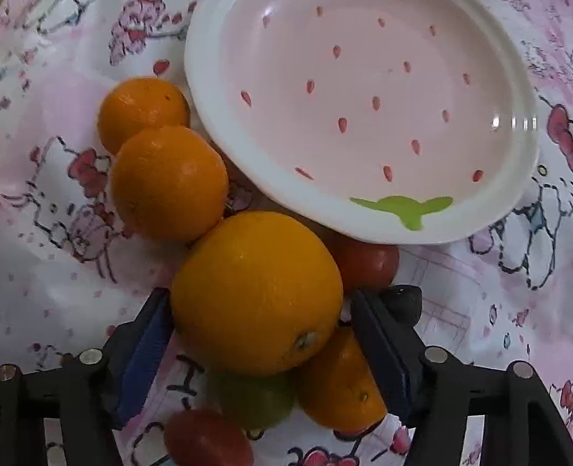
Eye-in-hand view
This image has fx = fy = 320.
Prompt: How much distance separates the camera from the green tomato at 255,398?
Response: 11.1 cm.

Prompt: Where along the depth axis is the dark fruit at 404,299, counting from the camera?
Response: 12.4 cm.

Prompt: how much deeper in the frame is the empty pink plate at 359,72 than the spot at pixel 301,436
Response: 3.5 cm.

Prompt: Do you think the spot at pixel 379,313 or the spot at pixel 47,297 is closer to the camera?
Response: The spot at pixel 379,313.

Prompt: nearer the camera? the spot at pixel 173,86 or the spot at pixel 225,332
Response: The spot at pixel 225,332.

Prompt: Based on this photo, what's the distance between the green tomato at 255,398 and the empty pink plate at 359,72?
Response: 16.8 cm.

